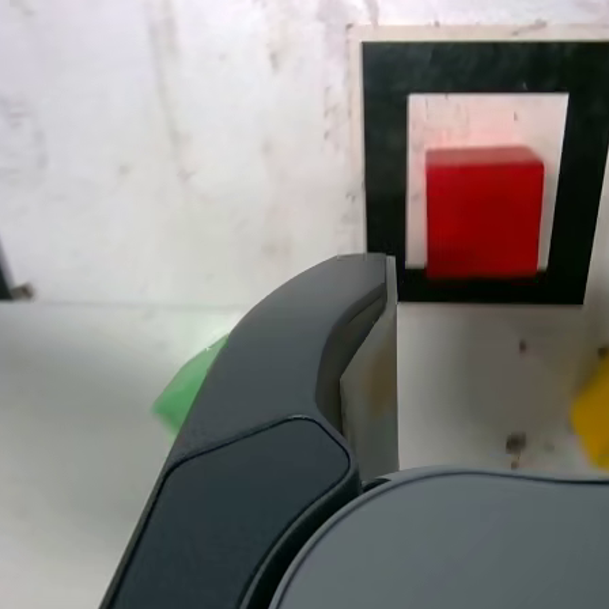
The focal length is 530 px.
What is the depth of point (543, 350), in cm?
24.6
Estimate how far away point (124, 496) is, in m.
0.30
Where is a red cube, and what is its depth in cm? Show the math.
Pixel: (484, 190)
Opposite edges: (427, 212), (540, 212)
Size in pixels = 540 - 427 = 113 px
Actual size ~ 3.9 cm
Depth = focal length * actual size / size in pixels = 530 * 3.9 / 113 = 18.3 cm
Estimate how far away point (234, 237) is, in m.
0.23
